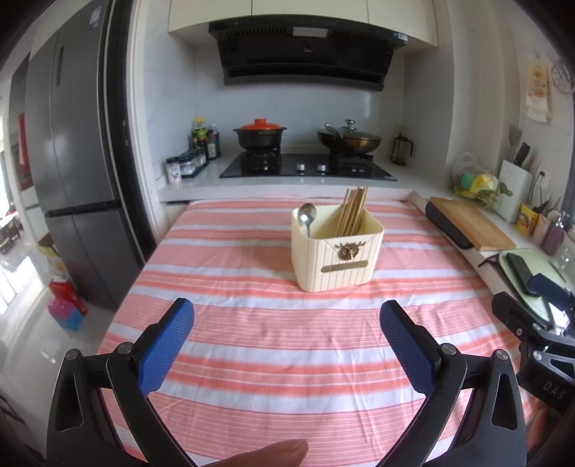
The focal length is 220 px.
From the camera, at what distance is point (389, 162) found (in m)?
1.17

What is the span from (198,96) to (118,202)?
2.579 feet

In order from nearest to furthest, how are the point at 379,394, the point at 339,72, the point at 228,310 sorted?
the point at 379,394, the point at 228,310, the point at 339,72

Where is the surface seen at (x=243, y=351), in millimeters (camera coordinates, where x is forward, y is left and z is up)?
(315, 66, -181)

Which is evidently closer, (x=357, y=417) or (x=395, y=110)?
(x=357, y=417)

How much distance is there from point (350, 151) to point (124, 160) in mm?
939

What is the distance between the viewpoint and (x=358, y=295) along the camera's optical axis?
0.41 meters

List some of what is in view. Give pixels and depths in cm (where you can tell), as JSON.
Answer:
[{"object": "cream ribbed utensil holder", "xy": [338, 252], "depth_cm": 38.0}, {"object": "fridge", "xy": [79, 162]}, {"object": "metal spoon", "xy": [307, 217], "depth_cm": 46.1}]

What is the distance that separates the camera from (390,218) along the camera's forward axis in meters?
0.68

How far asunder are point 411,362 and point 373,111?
1412mm

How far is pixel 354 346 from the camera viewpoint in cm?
31.9

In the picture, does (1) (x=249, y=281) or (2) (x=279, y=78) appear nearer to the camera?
(1) (x=249, y=281)

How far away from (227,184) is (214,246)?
1.069ft

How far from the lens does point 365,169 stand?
96.3 cm

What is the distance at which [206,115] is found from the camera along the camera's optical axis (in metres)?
1.12

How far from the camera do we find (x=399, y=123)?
1141mm

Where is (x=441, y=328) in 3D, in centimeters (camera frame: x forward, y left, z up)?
(32.5, -30.2, -17.5)

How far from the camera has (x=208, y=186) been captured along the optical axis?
0.78m
